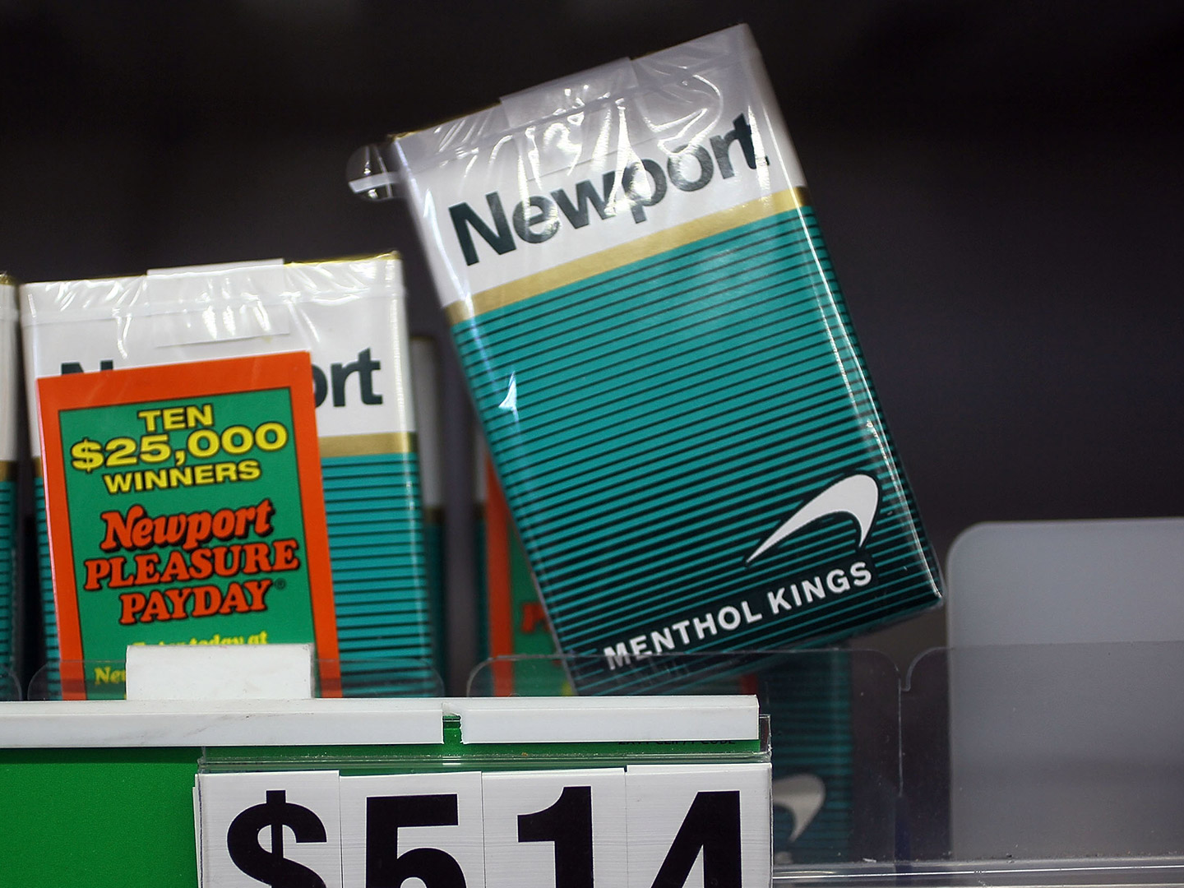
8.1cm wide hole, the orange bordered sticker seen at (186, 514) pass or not Yes.
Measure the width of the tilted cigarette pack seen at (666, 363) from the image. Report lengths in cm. 5.4
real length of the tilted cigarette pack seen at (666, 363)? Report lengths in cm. 8.7
